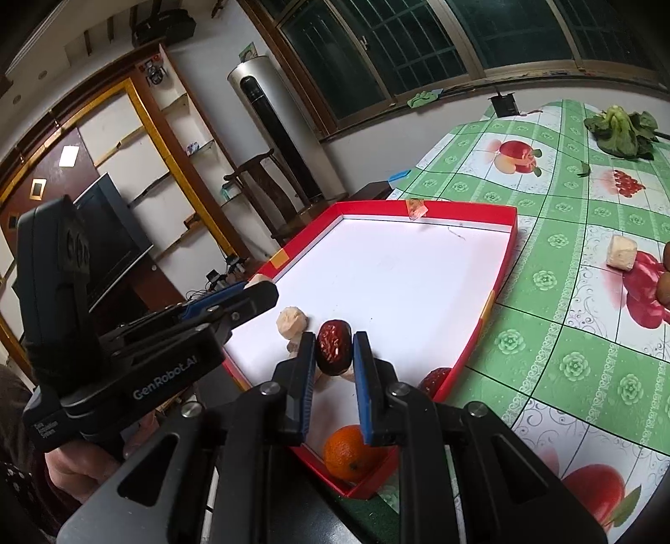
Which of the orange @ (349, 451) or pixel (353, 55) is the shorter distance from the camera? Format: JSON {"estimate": "orange @ (349, 451)"}
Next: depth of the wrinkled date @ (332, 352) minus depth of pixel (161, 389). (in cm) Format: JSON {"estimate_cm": 3.4}
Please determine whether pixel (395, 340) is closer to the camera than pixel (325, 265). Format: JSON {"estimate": true}
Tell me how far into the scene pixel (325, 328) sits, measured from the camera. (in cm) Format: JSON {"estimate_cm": 11.8}
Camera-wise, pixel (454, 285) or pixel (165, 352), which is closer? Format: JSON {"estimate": "pixel (165, 352)"}
